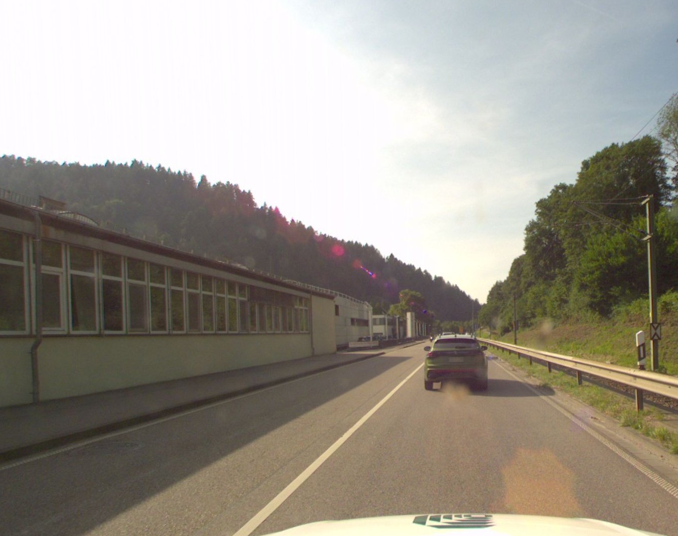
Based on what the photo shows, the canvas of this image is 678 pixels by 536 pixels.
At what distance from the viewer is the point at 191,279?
790 inches

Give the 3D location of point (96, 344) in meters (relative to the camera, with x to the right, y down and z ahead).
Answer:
(-5.90, 2.02, 13.85)

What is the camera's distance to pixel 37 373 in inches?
473

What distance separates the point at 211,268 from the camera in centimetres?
1975

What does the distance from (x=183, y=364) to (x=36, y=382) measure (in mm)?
5861

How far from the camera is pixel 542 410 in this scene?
858 centimetres

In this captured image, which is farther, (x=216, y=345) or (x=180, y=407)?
(x=216, y=345)

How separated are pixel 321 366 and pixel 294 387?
7086 millimetres

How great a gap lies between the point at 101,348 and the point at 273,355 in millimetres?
11784

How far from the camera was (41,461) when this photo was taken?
6691mm

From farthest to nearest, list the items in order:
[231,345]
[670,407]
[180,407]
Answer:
[231,345] > [180,407] > [670,407]

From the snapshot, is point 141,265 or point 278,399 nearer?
point 278,399

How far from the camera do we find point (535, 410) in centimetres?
872

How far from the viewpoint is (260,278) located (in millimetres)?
24384

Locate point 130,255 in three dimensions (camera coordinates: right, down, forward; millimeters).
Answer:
(-5455, -213, 15145)

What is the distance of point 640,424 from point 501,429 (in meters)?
2.05

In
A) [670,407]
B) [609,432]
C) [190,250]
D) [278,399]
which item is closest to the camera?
[609,432]

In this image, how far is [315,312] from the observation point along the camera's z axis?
107ft

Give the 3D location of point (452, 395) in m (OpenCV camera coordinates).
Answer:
(2.85, 3.10, 11.52)

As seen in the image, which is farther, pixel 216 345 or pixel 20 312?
pixel 216 345

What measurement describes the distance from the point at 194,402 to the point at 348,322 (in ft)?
205

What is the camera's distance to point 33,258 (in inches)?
486

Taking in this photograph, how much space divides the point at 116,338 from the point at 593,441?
12681mm
